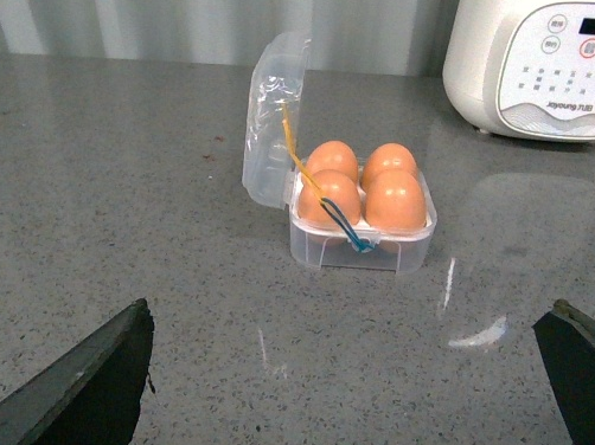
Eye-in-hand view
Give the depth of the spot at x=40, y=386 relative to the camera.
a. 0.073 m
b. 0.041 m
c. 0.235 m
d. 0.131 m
a. 0.073 m
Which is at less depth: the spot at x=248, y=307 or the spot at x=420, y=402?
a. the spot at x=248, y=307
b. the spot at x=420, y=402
b. the spot at x=420, y=402
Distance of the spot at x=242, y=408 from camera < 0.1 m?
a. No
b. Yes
a. No
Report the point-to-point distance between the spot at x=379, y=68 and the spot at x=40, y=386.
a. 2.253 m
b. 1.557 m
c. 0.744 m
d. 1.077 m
c. 0.744 m
